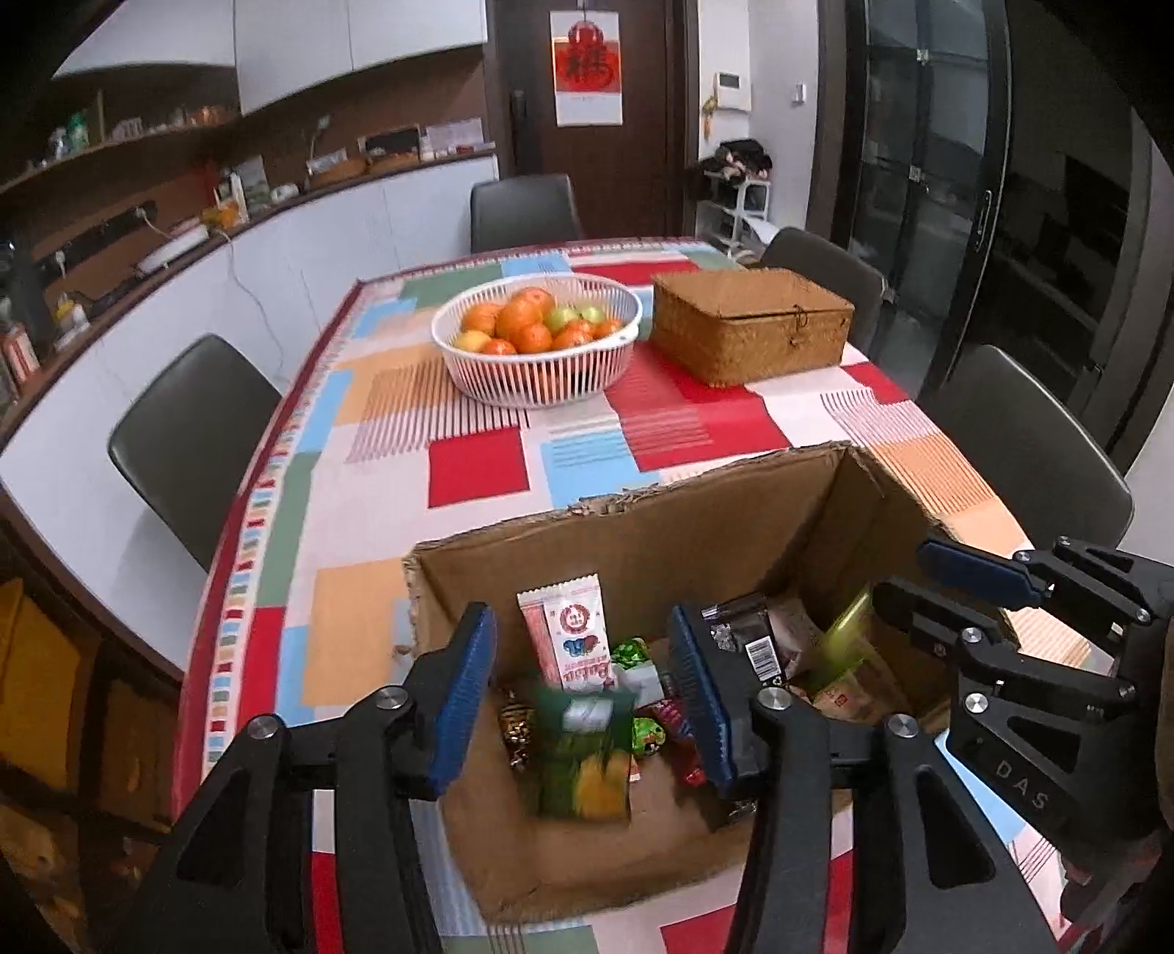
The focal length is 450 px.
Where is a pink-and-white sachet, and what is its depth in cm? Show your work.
Location: (569, 639)
Edges: (533, 646), (605, 628)
Span in the image = sqrt((605 - 533)^2 + (646 - 628)^2) = 74 px
True span: about 3.6 cm
Depth = focal length * true span / span in the image = 450 * 3.6 / 74 = 21.9 cm
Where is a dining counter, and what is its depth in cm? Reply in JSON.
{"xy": [478, 470], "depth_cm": 42.5}
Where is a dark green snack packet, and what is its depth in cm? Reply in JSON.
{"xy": [584, 756], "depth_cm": 20.0}
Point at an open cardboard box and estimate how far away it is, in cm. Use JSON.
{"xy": [661, 529], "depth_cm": 20.6}
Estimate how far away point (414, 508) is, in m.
0.393
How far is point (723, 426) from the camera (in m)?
0.456
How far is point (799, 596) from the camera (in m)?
0.281
